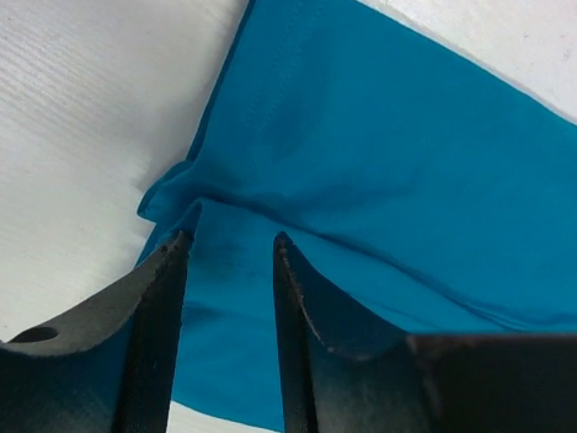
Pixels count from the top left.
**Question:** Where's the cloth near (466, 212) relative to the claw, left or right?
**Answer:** Right.

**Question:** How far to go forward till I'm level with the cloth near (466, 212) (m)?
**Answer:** 0.046 m.

